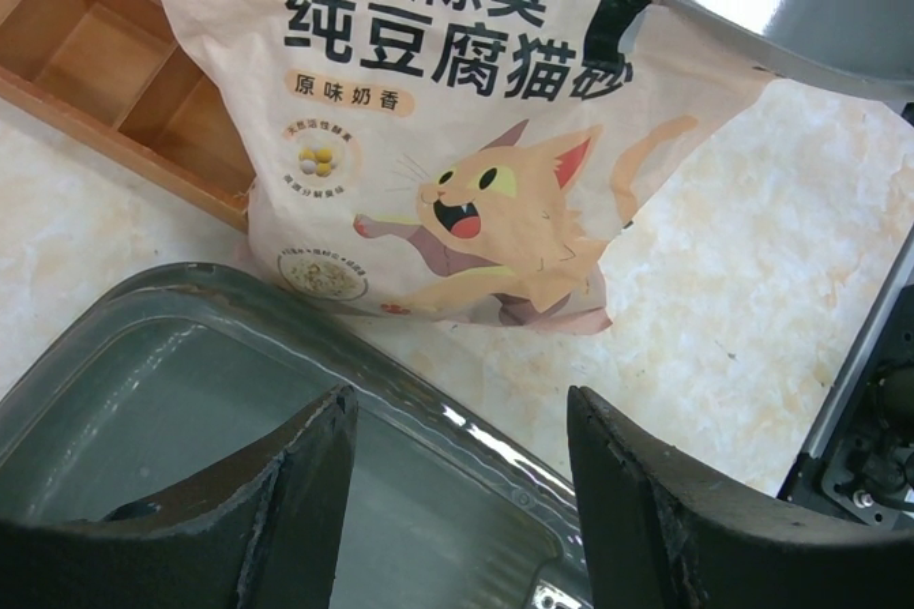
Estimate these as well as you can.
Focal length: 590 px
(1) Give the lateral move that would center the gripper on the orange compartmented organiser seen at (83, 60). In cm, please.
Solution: 24.8 to the left
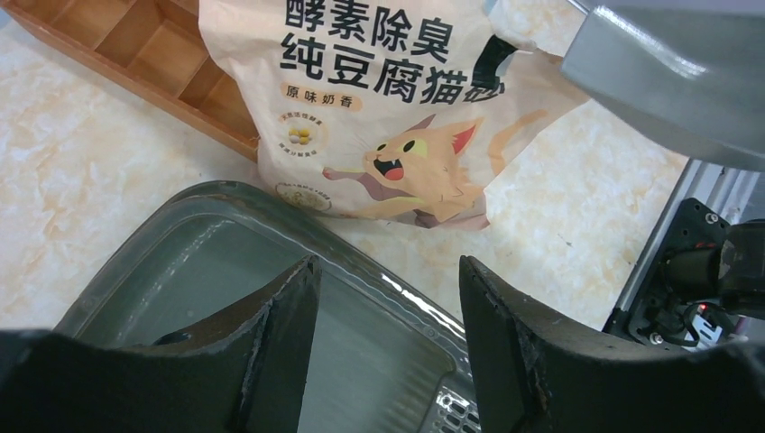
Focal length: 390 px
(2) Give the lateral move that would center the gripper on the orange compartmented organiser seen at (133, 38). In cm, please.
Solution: 25.9 to the left
